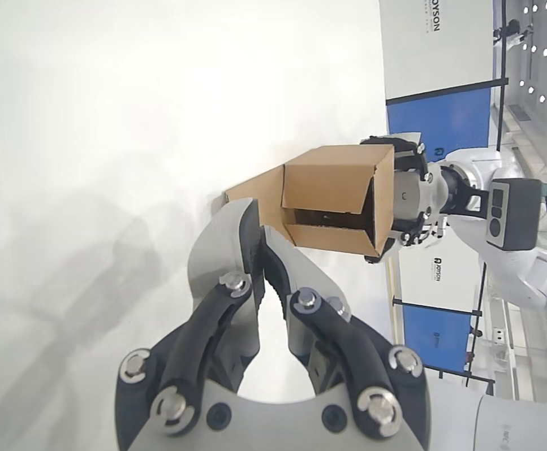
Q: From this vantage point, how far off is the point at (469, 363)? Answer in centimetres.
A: About 370cm.
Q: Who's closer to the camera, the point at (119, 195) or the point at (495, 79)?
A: The point at (119, 195).
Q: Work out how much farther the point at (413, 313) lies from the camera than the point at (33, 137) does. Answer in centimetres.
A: About 389cm.
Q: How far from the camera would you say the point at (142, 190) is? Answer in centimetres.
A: About 13cm.
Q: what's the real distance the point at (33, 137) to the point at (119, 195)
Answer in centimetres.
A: About 4cm.
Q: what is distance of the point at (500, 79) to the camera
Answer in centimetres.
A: About 213cm.
